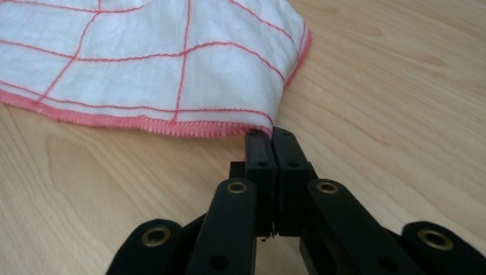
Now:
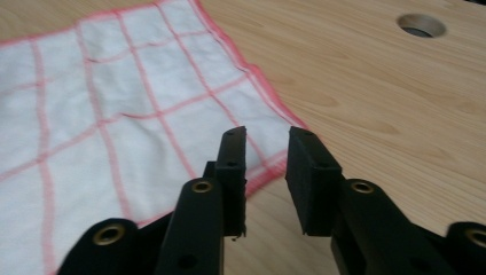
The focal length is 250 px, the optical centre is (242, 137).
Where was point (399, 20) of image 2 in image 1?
out of view
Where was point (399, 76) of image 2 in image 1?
[448, 14]
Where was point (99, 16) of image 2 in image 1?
out of view
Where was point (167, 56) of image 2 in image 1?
out of view
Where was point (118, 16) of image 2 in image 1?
out of view
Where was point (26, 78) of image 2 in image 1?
out of view
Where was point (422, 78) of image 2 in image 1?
[473, 18]
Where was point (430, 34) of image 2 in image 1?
out of view
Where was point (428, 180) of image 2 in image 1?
[475, 109]
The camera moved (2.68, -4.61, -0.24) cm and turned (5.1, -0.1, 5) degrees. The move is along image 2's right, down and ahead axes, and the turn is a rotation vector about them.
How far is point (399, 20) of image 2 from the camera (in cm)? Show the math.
Same point in image 1: out of view, so can't triangulate
Depth ≈ 28.5 cm
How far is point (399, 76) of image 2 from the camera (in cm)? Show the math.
Same point in image 1: (448, 14)
Lens distortion: small
Corrected for the turn = (448, 14) rotated by (-5.1, 0.1, -5) degrees = (430, 24)
Disparity in y = 24 - 76 = -52 px
Pixels from centre = 24 - 137 = -113 px
Depth = (focal length * move down - pixels from centre * move ahead) / disparity = (250 * (-4.61) - (-113) * (-0.24)) / (-52) = (-1152.5 - 27.12) / (-52) = -1179.62 / (-52) = 22.7 cm
